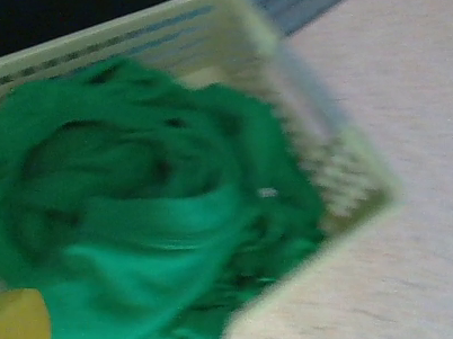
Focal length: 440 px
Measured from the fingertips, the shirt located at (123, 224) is 0.133 metres away.
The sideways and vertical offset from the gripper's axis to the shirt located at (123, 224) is 0.068 metres to the left and 0.052 metres down.
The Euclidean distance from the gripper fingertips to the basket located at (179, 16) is 0.280 metres.
